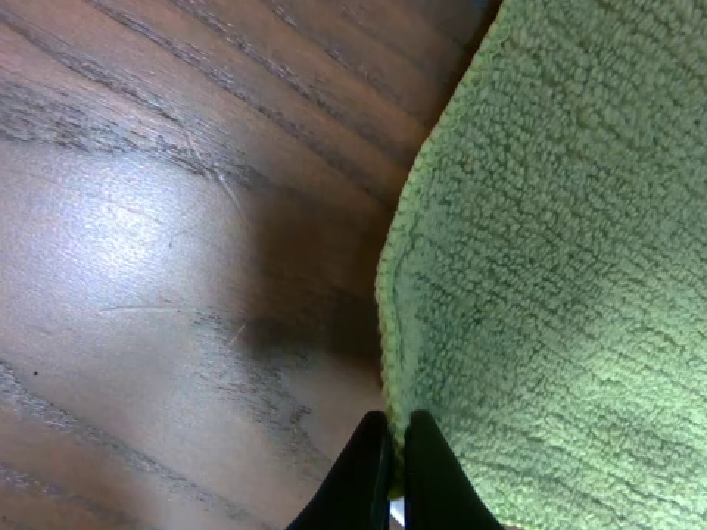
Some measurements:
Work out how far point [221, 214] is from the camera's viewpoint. Approx. 0.091 metres.
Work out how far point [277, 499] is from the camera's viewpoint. Approx. 0.116 metres.
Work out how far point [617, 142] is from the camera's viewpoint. Approx. 0.090 metres.
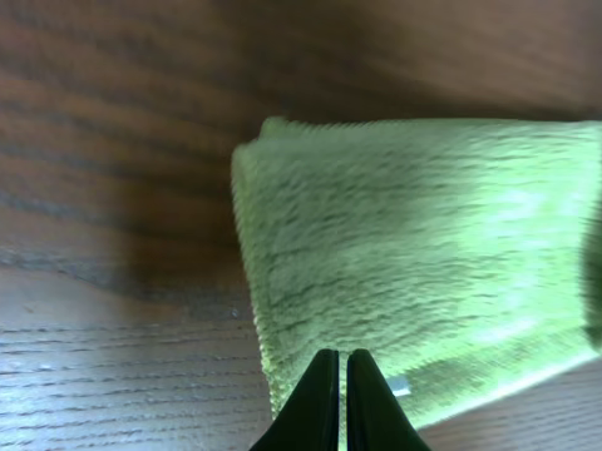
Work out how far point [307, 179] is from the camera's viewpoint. Approx. 0.132 metres.
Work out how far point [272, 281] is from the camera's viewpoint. Approx. 0.131 metres.
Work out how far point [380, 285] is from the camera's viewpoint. Approx. 0.141 metres.
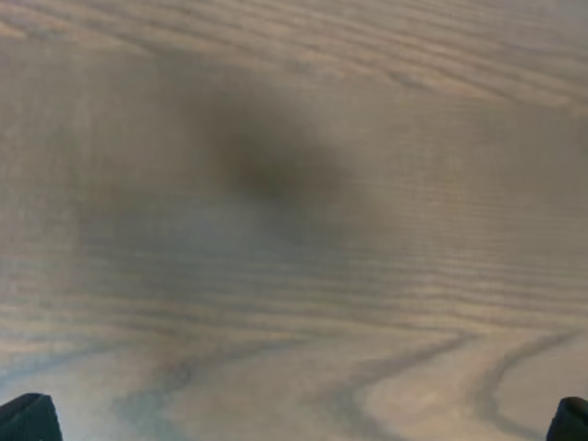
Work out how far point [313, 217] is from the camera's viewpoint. Approx. 0.337 metres.
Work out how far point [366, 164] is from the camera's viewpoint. Approx. 0.361 metres.
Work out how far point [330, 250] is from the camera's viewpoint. Approx. 0.333 metres.
